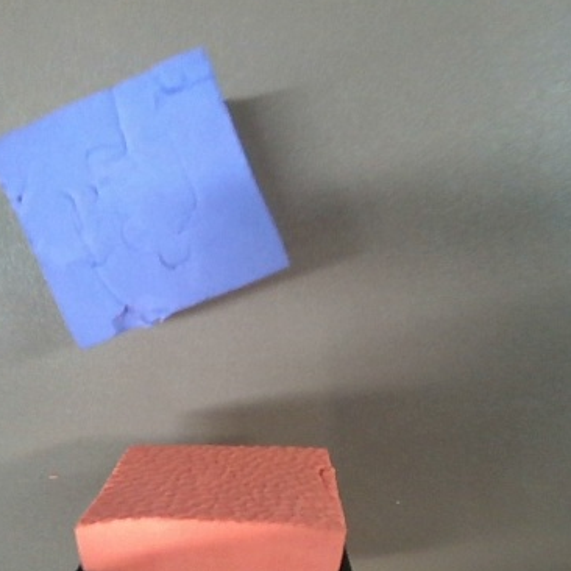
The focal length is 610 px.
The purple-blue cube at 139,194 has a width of 2.3 inches.
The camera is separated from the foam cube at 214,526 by 5.0 inches.
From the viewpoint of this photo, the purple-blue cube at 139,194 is 6.0 inches away.
